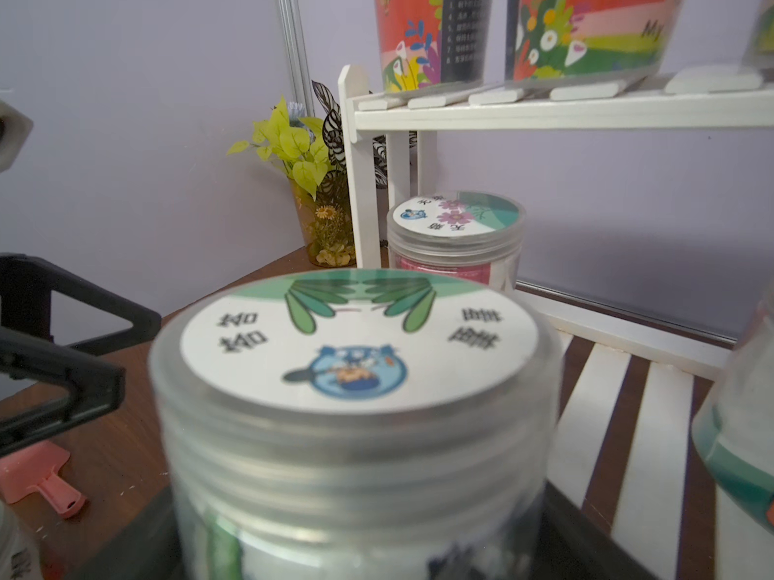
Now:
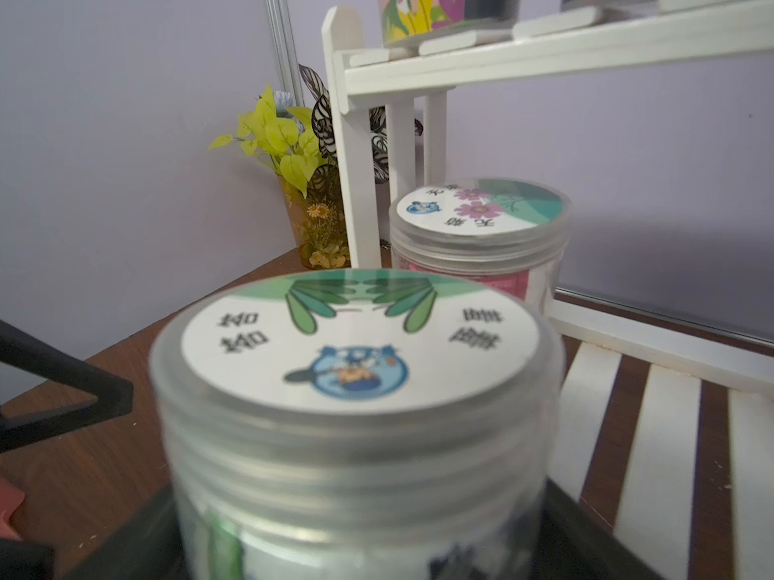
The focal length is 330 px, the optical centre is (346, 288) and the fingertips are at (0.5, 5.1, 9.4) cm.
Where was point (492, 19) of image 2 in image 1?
[461, 82]
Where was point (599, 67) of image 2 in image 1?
[520, 130]
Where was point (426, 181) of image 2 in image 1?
[419, 192]
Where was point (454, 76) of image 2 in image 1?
[432, 124]
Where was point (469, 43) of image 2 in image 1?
[441, 104]
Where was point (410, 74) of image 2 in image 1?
[401, 120]
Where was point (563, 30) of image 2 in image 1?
[498, 103]
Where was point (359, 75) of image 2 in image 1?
[364, 116]
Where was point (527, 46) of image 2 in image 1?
[478, 110]
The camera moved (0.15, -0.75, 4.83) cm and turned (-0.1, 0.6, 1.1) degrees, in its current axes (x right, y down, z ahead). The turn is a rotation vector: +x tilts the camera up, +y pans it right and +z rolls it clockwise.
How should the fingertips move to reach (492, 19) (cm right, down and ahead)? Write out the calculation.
Match in image 1: (461, 82)
Lens distortion: small
With the camera's turn undone = (461, 82) rotated by (0.1, -0.6, -1.1) degrees = (453, 80)
Disparity in y = 80 − 19 = 61 px
Pixels from centre = 80 − 288 = -208 px
Depth = (focal length × move down − pixels from centre × move ahead) / disparity = (330 × (-0.75) − (-208) × 4.83) / 61 = (-247.5 − (-1004.64)) / 61 = 757.14 / 61 = 12.4 cm
Right of the camera ≈ 5.4 cm
Down from the camera ≈ -9.5 cm
From the fingertips = (right, down, depth) − fingertips = (5.4, -9.5, 12.4) − (0.5, 5.1, 9.4) = (4.9, -14.6, 3.0) cm
Between the fingers? no
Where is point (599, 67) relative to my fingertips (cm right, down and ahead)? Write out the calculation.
Match in image 1: (520, 130)
Lens distortion: small
With the camera's turn undone = (520, 130) rotated by (0.1, -0.6, -1.1) degrees = (513, 127)
Disparity in x = 513 − 599 = -86 px
Pixels from centre = 513 − 346 = 167 px
Depth = (focal length × move right − pixels from centre × move ahead) / disparity = (330 × 0.15 − 167 × 4.83) / (-86) = (49.5 − 806.61) / (-86) = -757.11 / (-86) = 8.8 cm
Right of the camera ≈ 6.8 cm
Down from the camera ≈ -5.6 cm
From the fingertips = (right, down, depth) − fingertips = (6.8, -5.6, 8.8) − (0.5, 5.1, 9.4) = (6.3, -10.7, -0.6) cm
Between the fingers? no
